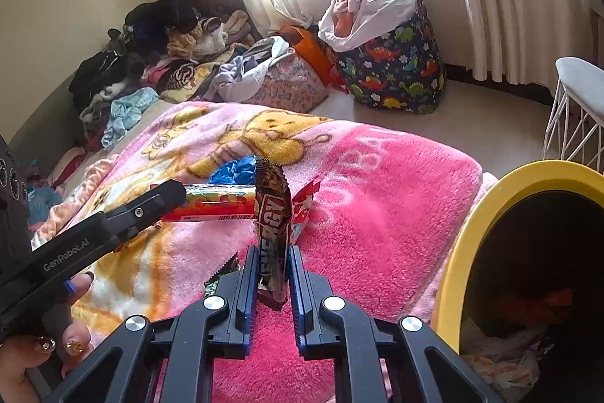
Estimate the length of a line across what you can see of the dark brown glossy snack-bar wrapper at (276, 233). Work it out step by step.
Actual size ≈ 1.4 cm
Edge pixels: (258, 233), (290, 233)
Size in the image = 290 − 258 = 32 px
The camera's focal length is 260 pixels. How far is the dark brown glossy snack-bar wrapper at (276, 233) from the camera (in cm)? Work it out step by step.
Distance from the camera = focal length × actual size / size in the image = 260 × 1.4 / 32 = 11.4 cm
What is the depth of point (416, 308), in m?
0.157
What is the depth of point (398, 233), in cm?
19.8
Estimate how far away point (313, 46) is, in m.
1.389
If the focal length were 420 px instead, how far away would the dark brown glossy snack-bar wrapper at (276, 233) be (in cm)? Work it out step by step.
Distance from the camera = focal length × actual size / size in the image = 420 × 1.4 / 32 = 18.4 cm
